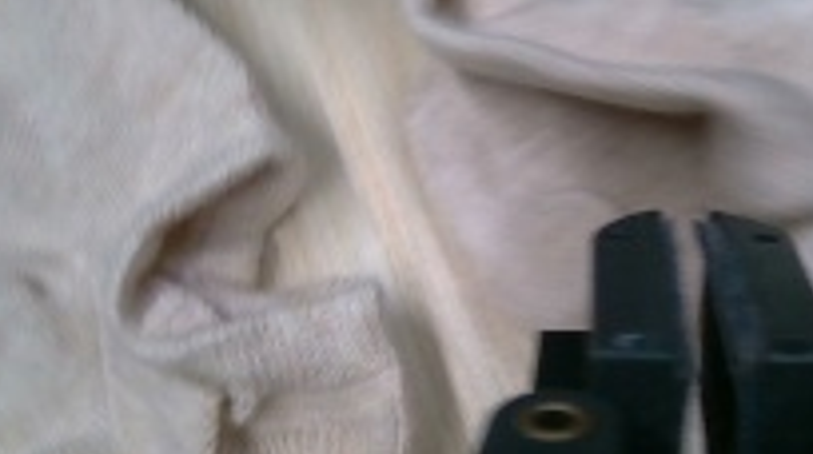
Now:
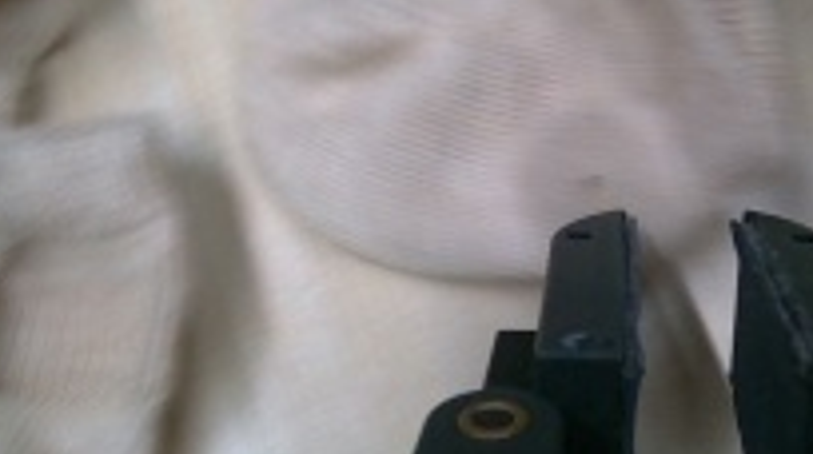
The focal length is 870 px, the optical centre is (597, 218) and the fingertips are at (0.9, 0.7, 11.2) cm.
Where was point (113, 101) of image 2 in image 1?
[332, 261]
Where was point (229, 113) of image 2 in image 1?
[431, 270]
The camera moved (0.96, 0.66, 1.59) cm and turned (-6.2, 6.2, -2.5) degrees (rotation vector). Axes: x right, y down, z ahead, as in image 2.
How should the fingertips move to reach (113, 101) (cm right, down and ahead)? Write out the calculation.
In image 1: (332, 261)
Lens distortion: small
Without the rotation = (332, 261) rotated by (6.2, -6.2, 2.5) degrees = (225, 152)
Shift in x = 225 − 113 = 112 px
Pixels from centre = 225 − 597 = -372 px
Depth = (focal length × move right − pixels from centre × move ahead) ÷ shift = (870 × 0.96 − (-372) × 1.59) ÷ 112 = (835.2 − (-591.48)) ÷ 112 = 1426.68 ÷ 112 = 12.7 cm
Right of the camera = (x − centre x) × depth ÷ focal length = (113 − 597) × 12.7 ÷ 870 = -7.1 cm
Down from the camera = (y − centre y) × depth ÷ focal length = (101 − 218) × 12.7 ÷ 870 = -1.7 cm
From the fingertips = (right, down, depth) − fingertips = (-7.1, -1.7, 12.7) − (0.9, 0.7, 11.2) = (-8.0, -2.4, 1.5) cm
Would the fingertips close on that exact spot? no
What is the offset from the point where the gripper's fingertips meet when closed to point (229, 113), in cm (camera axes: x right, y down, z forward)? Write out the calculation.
In image 1: (431, 270)
Lens distortion: small
Without the rotation = (431, 270) rotated by (6.2, -6.2, 2.5) degrees = (331, 166)
Shift in x = 331 − 229 = 102 px
Pixels from centre = 331 − 597 = -266 px
Depth = (focal length × move right − pixels from centre × move ahead) ÷ shift = (870 × 0.96 − (-266) × 1.59) ÷ 102 = (835.2 − (-422.94)) ÷ 102 = 1258.14 ÷ 102 = 12.3 cm
Right of the camera = (x − centre x) × depth ÷ focal length = (229 − 597) × 12.3 ÷ 870 = -5.2 cm
Down from the camera = (y − centre y) × depth ÷ focal length = (113 − 218) × 12.3 ÷ 870 = -1.5 cm
From the fingertips = (right, down, depth) − fingertips = (-5.2, -1.5, 12.3) − (0.9, 0.7, 11.2) = (-6.1, -2.2, 1.1) cm
Would the fingertips close on that exact spot? no
